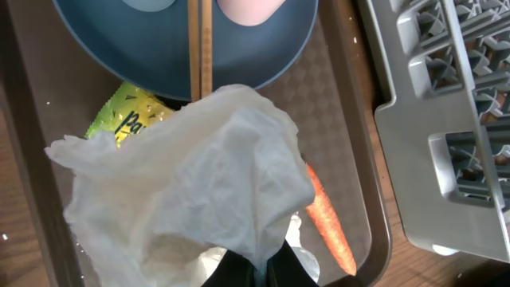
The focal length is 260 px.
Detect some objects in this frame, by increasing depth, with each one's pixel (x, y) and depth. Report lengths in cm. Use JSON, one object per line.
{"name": "wooden chopsticks", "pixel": [201, 65], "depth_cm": 18.6}
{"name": "yellow green snack packet", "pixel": [131, 108], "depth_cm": 20.9}
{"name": "brown baking tray", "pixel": [51, 88], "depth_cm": 21.0}
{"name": "gray plastic dish rack", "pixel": [443, 66], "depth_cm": 21.5}
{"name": "blue bowl", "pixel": [150, 51], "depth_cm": 22.6}
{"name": "orange carrot", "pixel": [322, 212], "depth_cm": 23.9}

